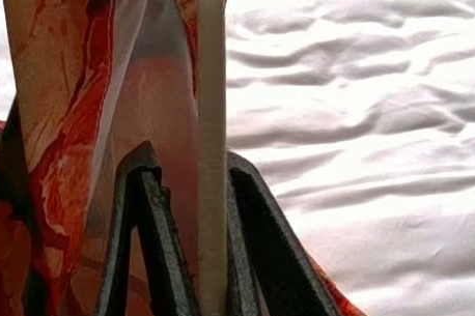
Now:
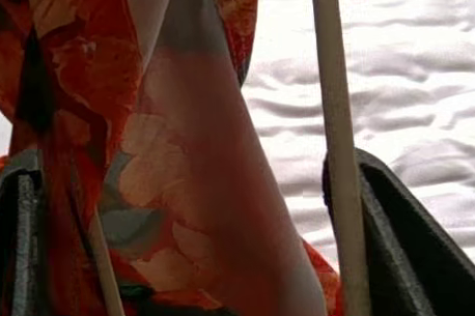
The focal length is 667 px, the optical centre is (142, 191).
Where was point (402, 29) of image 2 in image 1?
out of view
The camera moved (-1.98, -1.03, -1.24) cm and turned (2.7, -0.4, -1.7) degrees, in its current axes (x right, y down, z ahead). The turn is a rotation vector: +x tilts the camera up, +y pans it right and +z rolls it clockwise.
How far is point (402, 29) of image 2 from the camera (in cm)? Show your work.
In image 1: out of view, so can't triangulate
Depth by eye ≈ 62.5 cm
